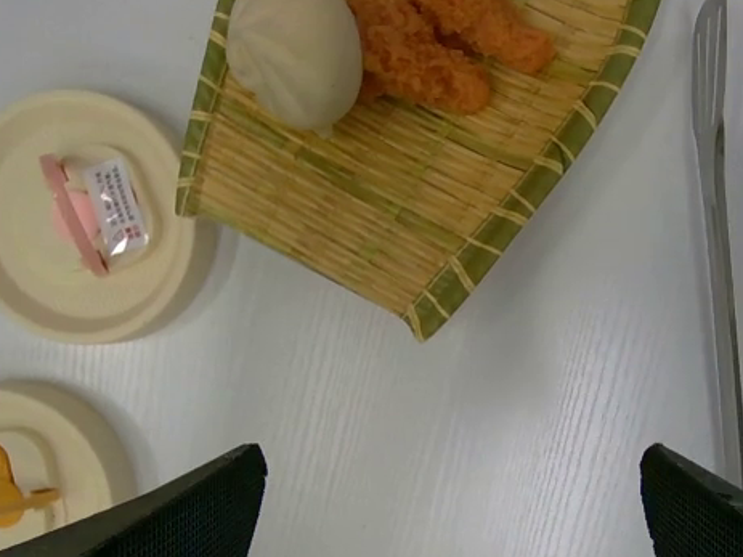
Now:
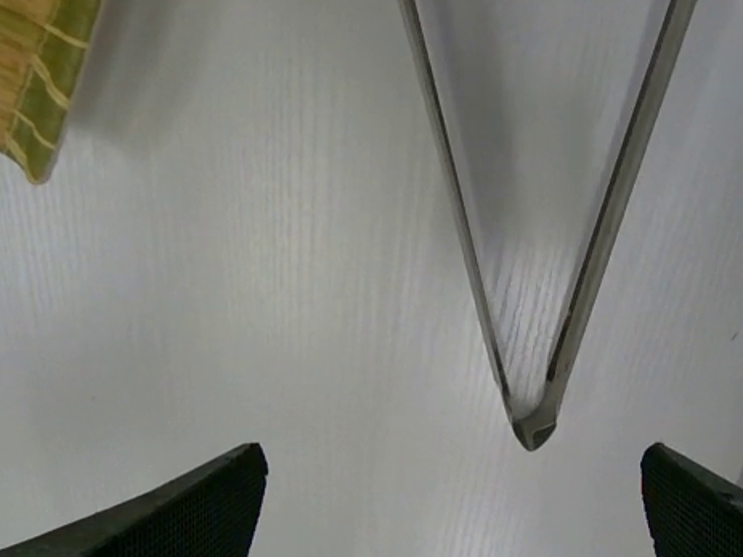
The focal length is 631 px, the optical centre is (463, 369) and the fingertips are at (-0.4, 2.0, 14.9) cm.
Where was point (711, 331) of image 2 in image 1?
out of view
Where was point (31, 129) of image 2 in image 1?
[433, 303]
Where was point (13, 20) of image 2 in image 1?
[442, 233]
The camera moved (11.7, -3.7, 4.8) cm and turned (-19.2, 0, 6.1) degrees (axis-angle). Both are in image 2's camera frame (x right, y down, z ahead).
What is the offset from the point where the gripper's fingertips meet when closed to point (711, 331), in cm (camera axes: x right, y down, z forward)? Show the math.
Same point in image 1: out of view, so can't triangulate
Estimated depth ≈ 25.7 cm
Right of the camera = (x - centre x) · depth / focal length = (711 - 463) · 25.7 / 631 = 10.1 cm
Down from the camera = (y - centre y) · depth / focal length = (331 - 369) · 25.7 / 631 = -1.5 cm
From the fingertips = (right, down, depth) - fingertips = (10.1, -1.5, 25.7) - (-0.4, 2.0, 14.9) = (10.5, -3.5, 10.8) cm
Between the fingers? no
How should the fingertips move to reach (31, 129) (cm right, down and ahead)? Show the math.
Same point in image 1: (433, 303)
Lens distortion: small
With the camera's turn undone = (433, 303) rotated by (19.2, 0, -6.1) degrees = (410, 77)
Parallax in x = 410 - 31 = 379 px
Pixels from centre = 410 - 463 = -53 px
Depth = (focal length · move right - pixels from centre · move ahead) / parallax = (631 · 11.7 - (-53) · 4.8) / 379 = (7382.7 - (-254.4)) / 379 = 7637.1 / 379 = 20.2 cm
Right of the camera ≈ -14.1 cm
Down from the camera ≈ -7.8 cm
From the fingertips = (right, down, depth) - fingertips = (-14.1, -7.8, 20.2) - (-0.4, 2.0, 14.9) = (-13.7, -9.8, 5.3) cm
Between the fingers? no
